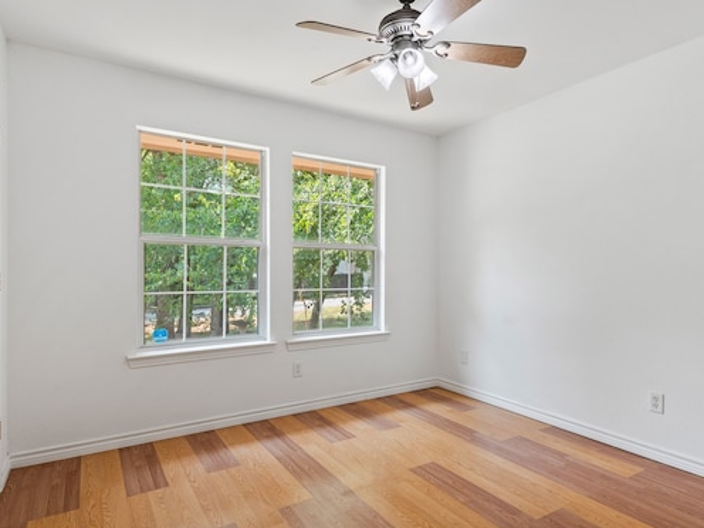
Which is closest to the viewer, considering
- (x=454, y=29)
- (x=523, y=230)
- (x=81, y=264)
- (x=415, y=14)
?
(x=415, y=14)

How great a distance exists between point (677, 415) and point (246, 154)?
3468mm

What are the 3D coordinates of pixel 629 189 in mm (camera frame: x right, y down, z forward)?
(1826, -490, 2893)

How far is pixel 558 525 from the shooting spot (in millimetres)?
2067

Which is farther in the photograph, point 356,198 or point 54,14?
point 356,198

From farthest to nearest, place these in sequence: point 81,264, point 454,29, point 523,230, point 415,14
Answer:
1. point 523,230
2. point 81,264
3. point 454,29
4. point 415,14

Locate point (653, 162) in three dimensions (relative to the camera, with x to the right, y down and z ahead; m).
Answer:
(1.89, -0.64, 2.75)

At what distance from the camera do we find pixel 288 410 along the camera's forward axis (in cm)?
374

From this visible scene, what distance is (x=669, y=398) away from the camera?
8.74 feet

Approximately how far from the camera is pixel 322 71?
3133 millimetres

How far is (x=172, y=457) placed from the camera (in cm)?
294

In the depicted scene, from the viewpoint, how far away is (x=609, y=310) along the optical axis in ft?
9.85

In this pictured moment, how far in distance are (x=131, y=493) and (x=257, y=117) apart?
266cm

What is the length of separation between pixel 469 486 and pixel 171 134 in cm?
300

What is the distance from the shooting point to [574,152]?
325cm

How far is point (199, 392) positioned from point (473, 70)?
2960mm

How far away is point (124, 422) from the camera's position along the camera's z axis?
3.13 meters

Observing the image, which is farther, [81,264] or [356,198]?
[356,198]

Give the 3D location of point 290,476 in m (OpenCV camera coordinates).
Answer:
(-0.35, 1.21, 2.64)

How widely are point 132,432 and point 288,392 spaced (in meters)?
1.13

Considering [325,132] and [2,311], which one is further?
[325,132]

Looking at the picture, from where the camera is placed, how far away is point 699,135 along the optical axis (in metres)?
2.53

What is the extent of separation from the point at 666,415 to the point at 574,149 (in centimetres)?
188
